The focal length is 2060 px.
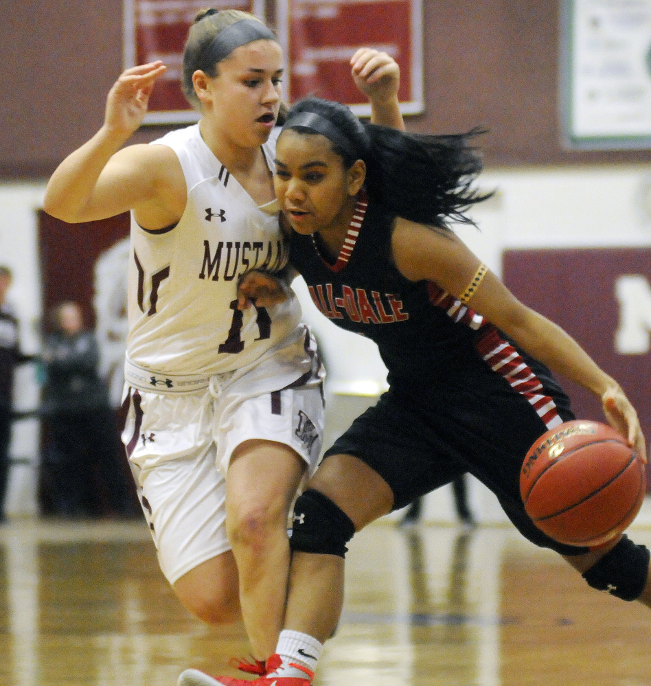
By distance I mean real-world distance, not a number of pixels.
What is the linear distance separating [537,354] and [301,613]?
0.90m

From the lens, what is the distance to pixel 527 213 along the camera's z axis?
634 inches

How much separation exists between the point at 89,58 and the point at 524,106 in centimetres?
383

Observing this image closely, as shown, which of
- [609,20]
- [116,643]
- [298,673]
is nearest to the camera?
[298,673]

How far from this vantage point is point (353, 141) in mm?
5367

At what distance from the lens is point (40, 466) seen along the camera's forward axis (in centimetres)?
1681

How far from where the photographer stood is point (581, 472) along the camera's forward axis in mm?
5160

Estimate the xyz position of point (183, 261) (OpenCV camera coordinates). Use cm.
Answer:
(-39, -22, 559)

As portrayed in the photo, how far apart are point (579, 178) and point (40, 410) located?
184 inches

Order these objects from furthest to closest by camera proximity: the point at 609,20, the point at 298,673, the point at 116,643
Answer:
the point at 609,20
the point at 116,643
the point at 298,673

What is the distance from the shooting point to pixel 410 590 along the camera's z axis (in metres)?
9.90

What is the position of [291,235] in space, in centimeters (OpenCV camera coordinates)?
(-10, -30, 576)

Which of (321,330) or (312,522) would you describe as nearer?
(312,522)

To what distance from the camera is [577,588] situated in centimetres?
1019

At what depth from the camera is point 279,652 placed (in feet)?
17.0

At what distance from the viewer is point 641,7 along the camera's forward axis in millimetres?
15828

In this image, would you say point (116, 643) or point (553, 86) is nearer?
point (116, 643)

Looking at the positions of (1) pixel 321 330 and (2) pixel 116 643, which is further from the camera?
(1) pixel 321 330

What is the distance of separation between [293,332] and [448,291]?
857 millimetres

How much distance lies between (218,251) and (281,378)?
20.9 inches

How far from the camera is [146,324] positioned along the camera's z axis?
5.94 meters

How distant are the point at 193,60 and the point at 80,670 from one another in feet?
7.63

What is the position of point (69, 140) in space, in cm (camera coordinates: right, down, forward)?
(-218, -172, 1747)
